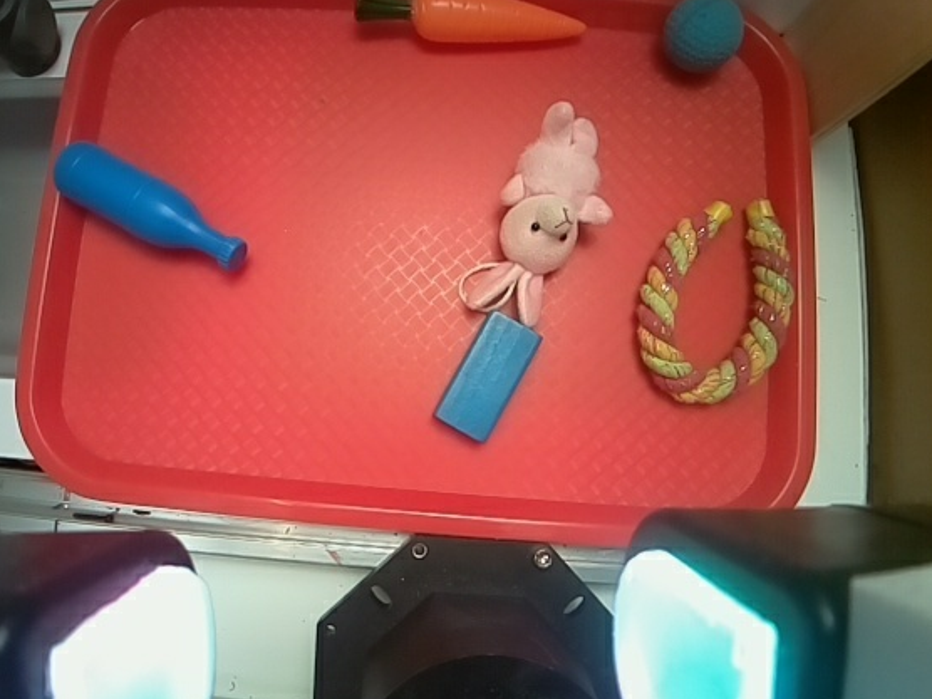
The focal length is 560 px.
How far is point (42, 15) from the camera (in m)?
0.331
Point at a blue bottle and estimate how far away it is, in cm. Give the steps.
Position in the image: (124, 195)
Opposite edges: (57, 159), (243, 259)
Apparent size = sqrt((243 - 57)^2 + (259 - 159)^2) = 211 px
Physical size: about 12.5 cm
Distance from the camera = focal length * physical size / apparent size = 560 * 12.5 / 211 = 33.2 cm
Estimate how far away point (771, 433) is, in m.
0.315
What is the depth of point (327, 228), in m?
0.334
